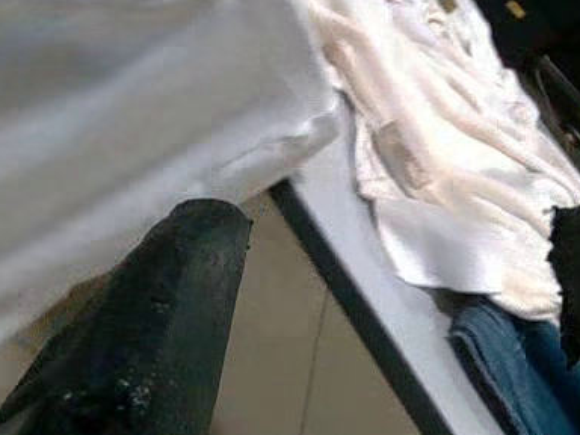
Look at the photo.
Say the depth of the white garment at pixel (55, 138).

25.1 cm.

what is distance of the spot at pixel (337, 215) to the camera

31.9 cm.

what is distance of the spot at pixel (425, 144) to the camera

39.1 cm.

What's the camera depth reading for the spot at pixel (556, 397)?

33.0 cm.

Which of the spot at pixel (127, 397) or the spot at pixel (536, 373) is the shorter distance from the camera?

The spot at pixel (127, 397).

How far does the spot at pixel (379, 262) lie from the point of view of this shot?

31.9 cm.

What's the distance from my viewpoint to the spot at pixel (218, 361)?

9.0 cm.

